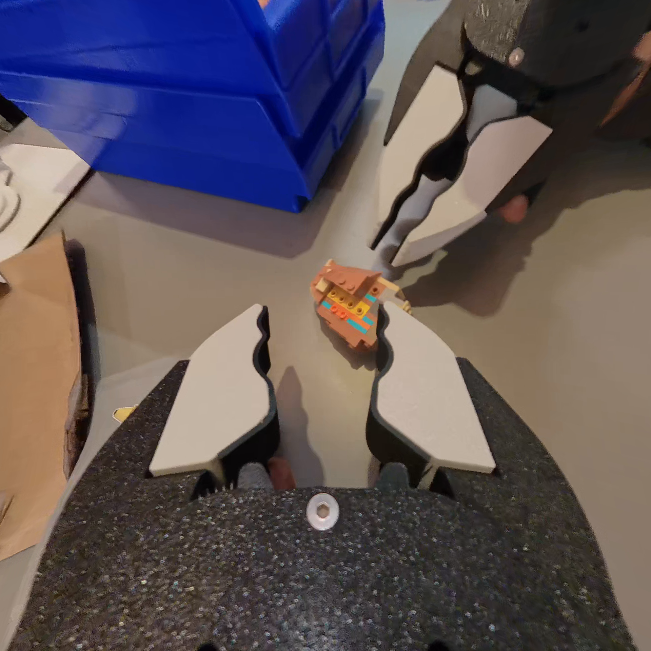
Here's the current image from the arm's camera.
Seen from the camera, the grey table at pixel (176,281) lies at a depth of 24.1 cm.
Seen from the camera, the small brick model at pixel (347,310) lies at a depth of 17.5 cm.
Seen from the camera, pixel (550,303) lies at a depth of 19.1 cm.
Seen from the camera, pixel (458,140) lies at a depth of 16.4 cm.
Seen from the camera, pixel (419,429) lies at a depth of 6.9 cm.
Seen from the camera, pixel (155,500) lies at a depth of 5.5 cm.
